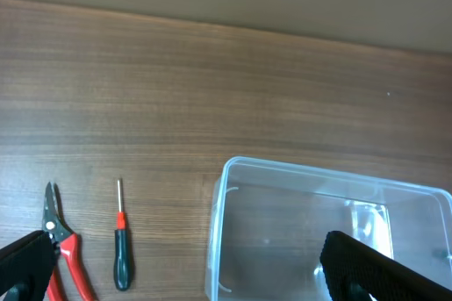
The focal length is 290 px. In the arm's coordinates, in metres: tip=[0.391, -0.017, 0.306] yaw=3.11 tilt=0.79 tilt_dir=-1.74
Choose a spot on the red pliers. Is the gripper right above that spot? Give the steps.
Red pliers: pixel (63, 236)
Where the gripper would land: (157, 240)
Gap right in the picture ≈ -0.123 m
Gap up in the picture ≈ 0.004 m
Picture right, in the arm's axes = (cos(yaw), sin(yaw)) = (cos(3.11), sin(3.11)) = (-1.000, 0.032)
Picture up, in the arm's axes = (-sin(yaw), cos(yaw)) = (-0.032, -1.000)
Move = gap right × picture right + gap up × picture up = -0.123 × (-1.000, 0.032) + 0.004 × (-0.032, -1.000) = (0.123, -0.008) m
Target = tip + move = (0.391, -0.017) + (0.123, -0.008) = (0.514, -0.025) m
Length of the move = √(0.123² + (-0.008)²) = 0.123 m
Lined up (within 0.02 m)? 0.123 ≥ 0.02, so no
